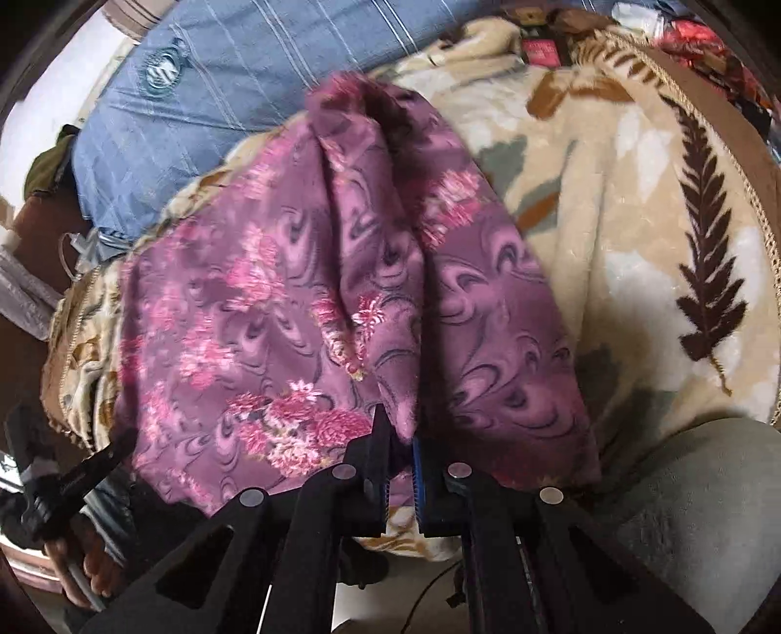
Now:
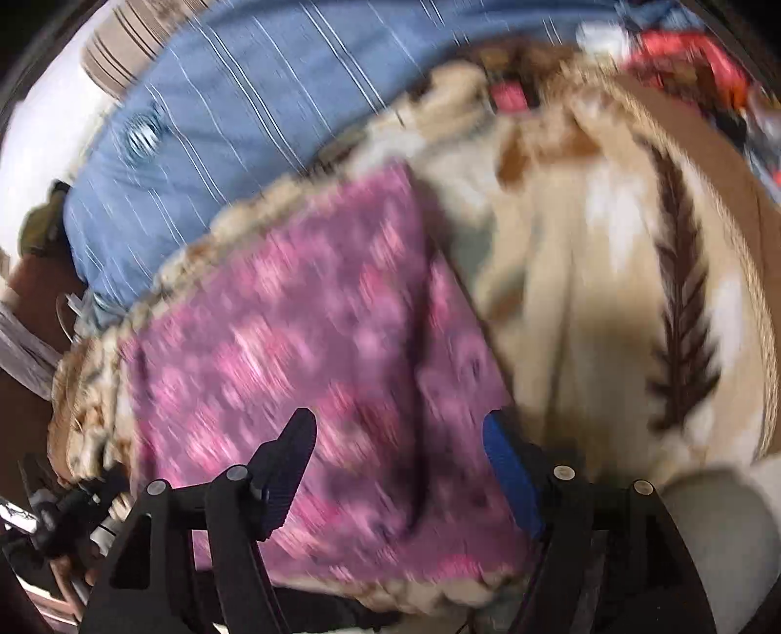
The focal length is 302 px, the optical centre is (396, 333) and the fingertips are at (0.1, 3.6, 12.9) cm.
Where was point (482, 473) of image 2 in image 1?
[519, 365]
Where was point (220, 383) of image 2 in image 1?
[225, 295]
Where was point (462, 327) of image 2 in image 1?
[497, 221]
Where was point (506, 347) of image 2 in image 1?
[541, 249]
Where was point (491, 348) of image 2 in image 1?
[527, 245]
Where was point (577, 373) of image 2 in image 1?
[610, 280]
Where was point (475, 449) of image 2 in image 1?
[508, 341]
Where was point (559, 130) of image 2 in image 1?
[590, 78]
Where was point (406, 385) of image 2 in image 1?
[419, 272]
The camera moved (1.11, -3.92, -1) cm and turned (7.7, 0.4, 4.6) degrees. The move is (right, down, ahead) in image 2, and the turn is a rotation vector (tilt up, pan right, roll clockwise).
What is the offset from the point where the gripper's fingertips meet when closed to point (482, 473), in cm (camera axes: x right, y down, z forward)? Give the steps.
In image 1: (519, 365)
Lens distortion: too large to triangulate
Estimated depth ≈ 13.5 cm
Right of the camera ≈ 4.3 cm
Down from the camera ≈ 7.0 cm
From the fingertips = (right, down, depth) - fingertips = (4.3, 7.0, 13.5) - (0.1, 3.6, 12.9) = (4.2, 3.4, 0.6) cm
If I closed now, would that point be between the fingertips? no
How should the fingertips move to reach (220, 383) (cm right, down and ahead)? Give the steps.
In image 1: (225, 295)
Lens distortion: too large to triangulate
Estimated depth ≈ 21.5 cm
Right of the camera ≈ -14.4 cm
Down from the camera ≈ 4.1 cm
From the fingertips = (right, down, depth) - fingertips = (-14.4, 4.1, 21.5) - (0.1, 3.6, 12.9) = (-14.5, 0.5, 8.6) cm
If I closed now, would that point be between the fingertips? no
